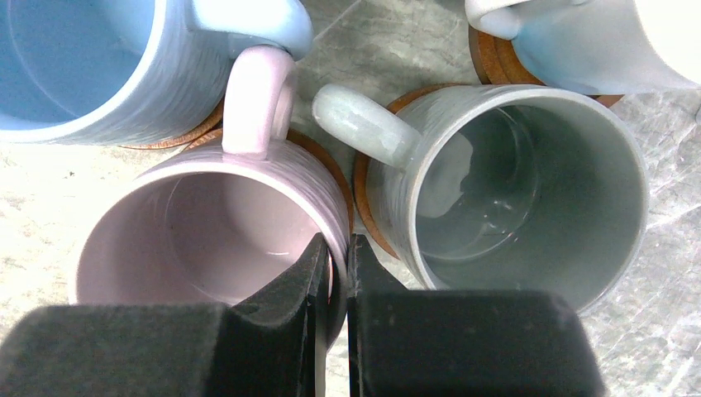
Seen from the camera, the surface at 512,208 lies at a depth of 21.1 centimeters.
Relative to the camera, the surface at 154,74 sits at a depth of 11.1 centimeters.
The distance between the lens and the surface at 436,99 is 16.1 centimeters.
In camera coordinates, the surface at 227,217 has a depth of 18.3 centimeters.
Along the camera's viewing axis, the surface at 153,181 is 11.3 centimeters out.
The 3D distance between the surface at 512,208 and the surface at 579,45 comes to 9.5 centimeters.
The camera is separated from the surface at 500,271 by 18.6 centimeters.
